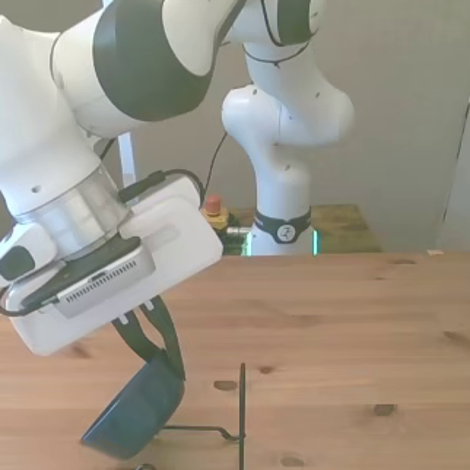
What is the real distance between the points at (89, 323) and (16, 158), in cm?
16.3
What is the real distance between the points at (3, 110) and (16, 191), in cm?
6.3
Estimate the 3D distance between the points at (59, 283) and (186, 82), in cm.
20.2
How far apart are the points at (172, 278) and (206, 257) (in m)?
0.036
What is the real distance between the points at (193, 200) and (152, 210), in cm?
4.0
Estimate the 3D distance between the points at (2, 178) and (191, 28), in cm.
18.5
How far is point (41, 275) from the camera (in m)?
0.485
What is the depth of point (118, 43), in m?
0.412
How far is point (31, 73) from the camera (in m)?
0.424
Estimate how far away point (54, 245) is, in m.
0.464
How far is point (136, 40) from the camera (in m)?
0.411
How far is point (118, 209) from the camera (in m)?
0.481
